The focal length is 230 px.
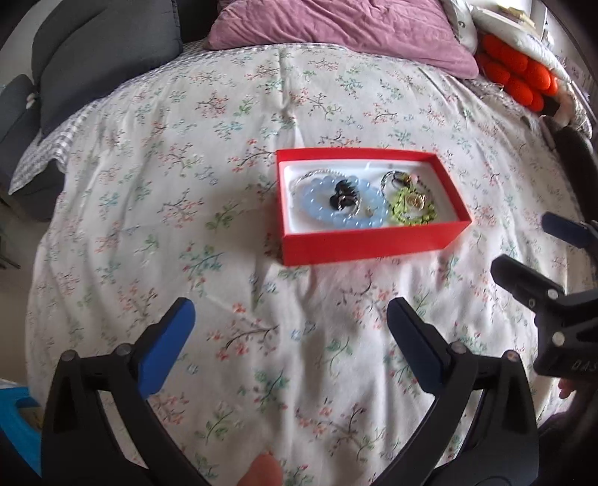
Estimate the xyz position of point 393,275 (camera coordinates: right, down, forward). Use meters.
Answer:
(0.097, 0.037, 0.197)

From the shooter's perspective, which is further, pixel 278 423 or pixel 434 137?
pixel 434 137

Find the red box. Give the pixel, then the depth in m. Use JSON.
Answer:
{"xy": [370, 239], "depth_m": 0.173}

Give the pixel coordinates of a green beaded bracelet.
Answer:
(410, 215)

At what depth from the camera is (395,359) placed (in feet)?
0.539

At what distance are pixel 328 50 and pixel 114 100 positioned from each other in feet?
1.694

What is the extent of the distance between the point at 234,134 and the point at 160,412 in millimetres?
332

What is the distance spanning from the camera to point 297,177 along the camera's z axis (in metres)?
0.207

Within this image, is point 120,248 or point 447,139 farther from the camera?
point 447,139

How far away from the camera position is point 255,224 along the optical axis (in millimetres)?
222

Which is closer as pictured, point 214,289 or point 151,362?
point 151,362

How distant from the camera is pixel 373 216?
0.616 ft

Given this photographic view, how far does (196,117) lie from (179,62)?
338 millimetres

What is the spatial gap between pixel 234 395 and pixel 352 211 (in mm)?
187

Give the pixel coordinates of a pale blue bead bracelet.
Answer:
[338, 220]

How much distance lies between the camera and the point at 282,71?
0.321 meters

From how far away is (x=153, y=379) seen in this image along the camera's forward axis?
0.060 metres

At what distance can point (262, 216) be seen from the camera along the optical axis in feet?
0.742

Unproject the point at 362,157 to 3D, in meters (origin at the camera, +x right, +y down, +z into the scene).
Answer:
(0.074, -0.078, 0.215)

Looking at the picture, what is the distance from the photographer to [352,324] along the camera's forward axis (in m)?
0.180
